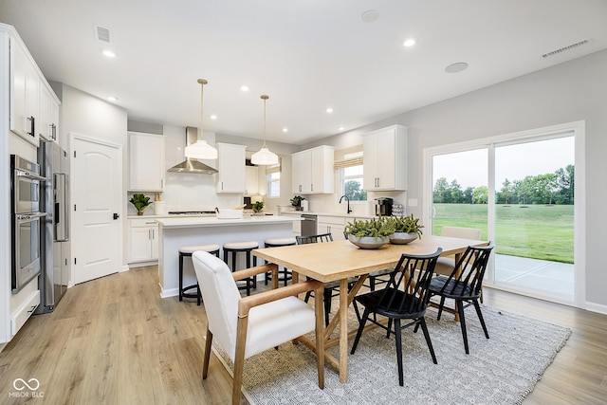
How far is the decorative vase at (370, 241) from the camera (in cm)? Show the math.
Opposite edges: (347, 239), (389, 241)
True span ~ 34.5 cm
Span in pixels = sqrt((389 - 347)**2 + (241 - 239)**2) = 42 px
Focal length ~ 270 px
Depth = focal length * true span / span in pixels = 270 * 34.5 / 42 = 221.8 cm
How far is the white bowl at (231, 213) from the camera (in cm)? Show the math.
Opposite edges: (216, 213), (243, 214)
True span ~ 35.9 cm
Span in pixels = sqrt((243 - 216)**2 + (214 - 213)**2) = 27 px
Depth = focal length * true span / span in pixels = 270 * 35.9 / 27 = 359.0 cm
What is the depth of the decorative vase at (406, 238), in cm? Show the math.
Opposite edges: (389, 238), (419, 238)
True span ~ 27.1 cm
Span in pixels = 419 - 389 = 30 px
Depth = focal length * true span / span in pixels = 270 * 27.1 / 30 = 243.9 cm
